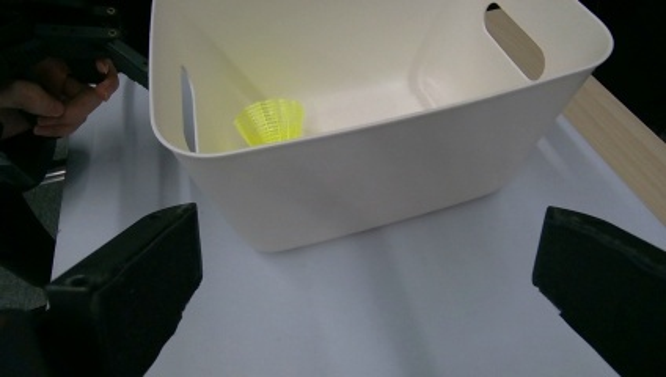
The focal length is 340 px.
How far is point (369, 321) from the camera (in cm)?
25.6
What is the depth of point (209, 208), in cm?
31.2
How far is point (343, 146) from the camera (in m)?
0.172
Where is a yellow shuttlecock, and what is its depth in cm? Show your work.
Position in the image: (269, 121)
Edges: (237, 128), (302, 115)
Span in the image = sqrt((302 - 237)^2 + (128 - 115)^2) = 66 px
True span ≈ 5.9 cm
Depth = focal length * true span / span in the image = 340 * 5.9 / 66 = 30.4 cm
